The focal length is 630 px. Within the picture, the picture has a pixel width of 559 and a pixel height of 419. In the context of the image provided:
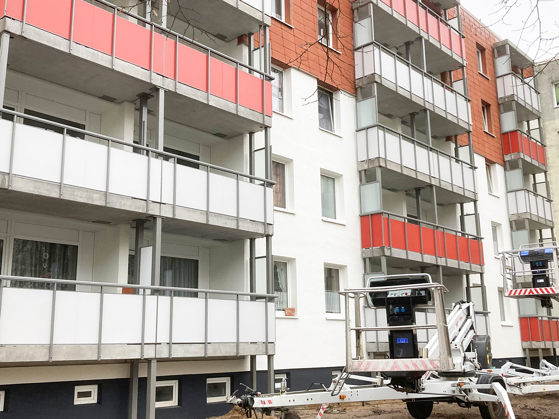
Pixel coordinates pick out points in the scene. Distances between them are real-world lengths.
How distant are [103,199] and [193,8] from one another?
6.44m

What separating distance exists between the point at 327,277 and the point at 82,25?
34.7ft

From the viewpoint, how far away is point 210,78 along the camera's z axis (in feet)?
49.5

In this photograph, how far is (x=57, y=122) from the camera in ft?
44.4

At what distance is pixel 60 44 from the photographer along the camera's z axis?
12.0 metres

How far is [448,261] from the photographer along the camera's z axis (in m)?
22.7

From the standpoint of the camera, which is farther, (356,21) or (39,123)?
(356,21)

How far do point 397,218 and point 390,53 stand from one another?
575cm

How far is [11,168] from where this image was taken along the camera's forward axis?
1085cm

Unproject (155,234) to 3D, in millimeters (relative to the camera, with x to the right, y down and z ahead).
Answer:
(-2593, 528, 13086)

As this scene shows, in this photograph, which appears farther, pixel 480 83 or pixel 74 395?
pixel 480 83

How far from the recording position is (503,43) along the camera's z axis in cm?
3190

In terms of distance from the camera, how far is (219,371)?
49.1 feet

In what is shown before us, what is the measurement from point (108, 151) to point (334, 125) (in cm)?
1004

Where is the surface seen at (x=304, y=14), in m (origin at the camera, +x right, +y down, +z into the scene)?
(0.79, -6.22, 20.11)

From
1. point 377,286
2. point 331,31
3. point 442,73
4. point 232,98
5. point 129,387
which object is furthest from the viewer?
point 442,73

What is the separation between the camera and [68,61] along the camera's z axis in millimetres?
12454

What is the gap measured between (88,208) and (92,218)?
103 centimetres

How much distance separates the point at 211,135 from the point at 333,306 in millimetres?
6403

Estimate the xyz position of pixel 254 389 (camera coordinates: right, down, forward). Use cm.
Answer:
(-59, 427, 1502)

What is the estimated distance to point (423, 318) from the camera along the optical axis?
20499mm

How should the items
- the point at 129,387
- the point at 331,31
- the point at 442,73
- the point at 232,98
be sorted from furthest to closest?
the point at 442,73 → the point at 331,31 → the point at 232,98 → the point at 129,387

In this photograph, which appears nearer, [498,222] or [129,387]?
[129,387]
